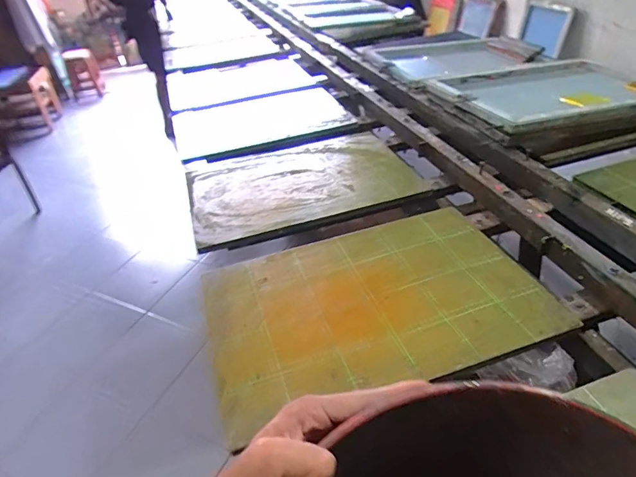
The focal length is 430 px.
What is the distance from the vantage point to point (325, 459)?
0.788ft

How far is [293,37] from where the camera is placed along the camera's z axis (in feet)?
8.830

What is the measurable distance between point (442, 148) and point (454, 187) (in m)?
0.125

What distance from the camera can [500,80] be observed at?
5.162 feet

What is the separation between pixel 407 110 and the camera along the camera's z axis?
1.547 meters

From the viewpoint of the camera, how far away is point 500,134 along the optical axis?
43.13 inches

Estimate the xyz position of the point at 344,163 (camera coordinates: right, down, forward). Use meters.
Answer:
(0.074, -0.214, 1.235)

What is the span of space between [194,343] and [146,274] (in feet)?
2.218

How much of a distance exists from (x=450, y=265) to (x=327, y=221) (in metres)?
0.319

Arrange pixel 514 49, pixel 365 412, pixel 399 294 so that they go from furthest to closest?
pixel 514 49
pixel 399 294
pixel 365 412

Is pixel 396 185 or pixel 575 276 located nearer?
pixel 575 276

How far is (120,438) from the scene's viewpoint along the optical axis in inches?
80.03

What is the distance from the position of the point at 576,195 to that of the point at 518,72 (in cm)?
86.4

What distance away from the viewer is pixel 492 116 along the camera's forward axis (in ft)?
3.813

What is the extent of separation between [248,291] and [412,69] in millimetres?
1475

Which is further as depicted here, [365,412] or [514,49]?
[514,49]

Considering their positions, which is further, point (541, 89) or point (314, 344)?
point (541, 89)

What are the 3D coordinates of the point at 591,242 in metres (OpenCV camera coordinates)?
(0.579, 0.007, 0.912)

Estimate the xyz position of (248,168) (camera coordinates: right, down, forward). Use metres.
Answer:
(-0.199, -0.201, 1.246)

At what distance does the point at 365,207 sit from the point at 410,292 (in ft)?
1.036

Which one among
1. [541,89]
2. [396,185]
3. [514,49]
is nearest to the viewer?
[396,185]

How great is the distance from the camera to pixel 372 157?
49.40 inches

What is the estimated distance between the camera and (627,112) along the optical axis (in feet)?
3.805
